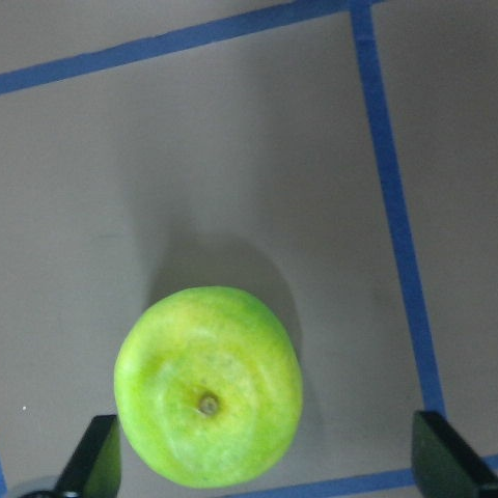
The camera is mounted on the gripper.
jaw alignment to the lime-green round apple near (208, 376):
left: 20 millimeters, up: 6 millimeters
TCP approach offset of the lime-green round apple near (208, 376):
28 millimeters
